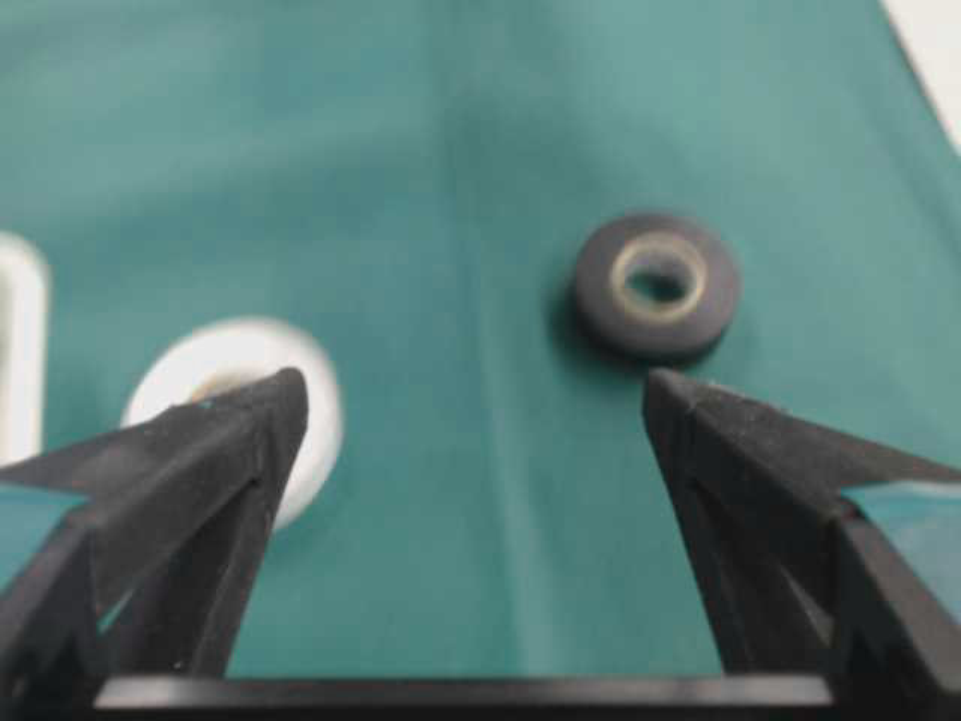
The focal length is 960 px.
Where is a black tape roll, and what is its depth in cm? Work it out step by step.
Pixel: (658, 281)
Edges: (583, 249), (729, 322)
Span in the image = sqrt((729 - 583)^2 + (322 - 249)^2) = 163 px
True span: about 6.6 cm
Depth = focal length * true span / span in the image = 960 * 6.6 / 163 = 38.9 cm
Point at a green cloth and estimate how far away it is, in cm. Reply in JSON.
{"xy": [385, 176], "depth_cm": 43.3}
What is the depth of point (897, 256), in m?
0.411
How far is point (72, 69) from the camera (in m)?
0.469
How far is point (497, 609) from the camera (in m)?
0.334
